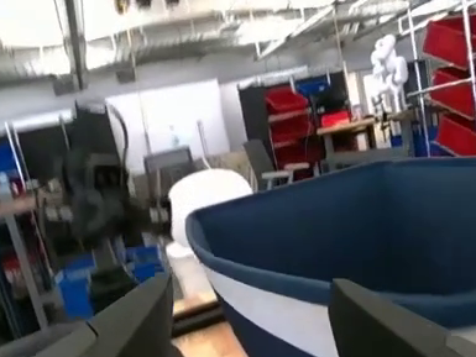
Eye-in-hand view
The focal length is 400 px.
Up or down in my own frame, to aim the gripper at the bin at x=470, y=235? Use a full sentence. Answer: For pointing at the bin at x=470, y=235, the required vertical shift in the gripper's frame is down.
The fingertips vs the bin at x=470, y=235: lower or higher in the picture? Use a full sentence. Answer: The fingertips are lower in the picture.
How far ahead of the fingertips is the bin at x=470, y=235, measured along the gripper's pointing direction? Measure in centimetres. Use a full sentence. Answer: Along where the gripper points, the separation between its tips and the bin at x=470, y=235 is 27.3cm.
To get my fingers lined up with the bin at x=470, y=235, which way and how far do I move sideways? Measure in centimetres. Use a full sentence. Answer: The off-center distance of the bin at x=470, y=235 from the gripper centerline is 24.4cm right.
